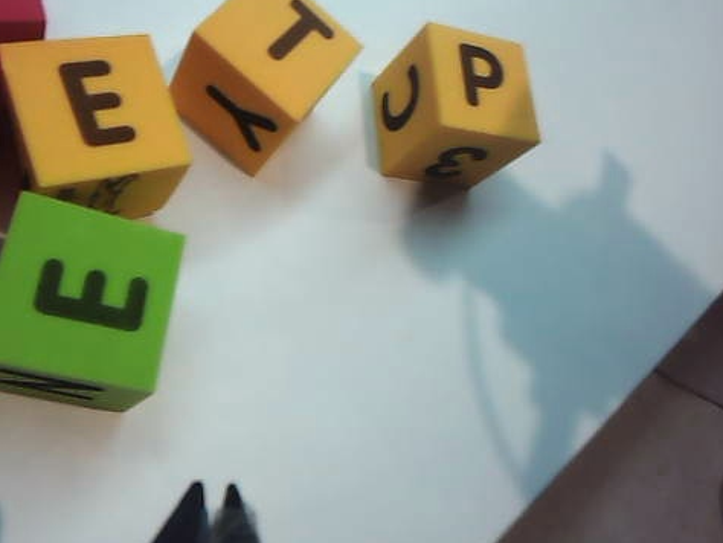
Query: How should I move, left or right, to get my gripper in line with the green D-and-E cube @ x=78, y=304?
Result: To line up with the green D-and-E cube @ x=78, y=304, the gripper must shift left.
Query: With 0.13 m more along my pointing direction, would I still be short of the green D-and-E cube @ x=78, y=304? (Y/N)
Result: N
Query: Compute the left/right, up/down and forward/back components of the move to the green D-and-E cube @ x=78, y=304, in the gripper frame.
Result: The hand-frame displacement from the fingertips to the green D-and-E cube @ x=78, y=304 is 0.050 m to the left, 0.035 m down and 0.100 m forward.
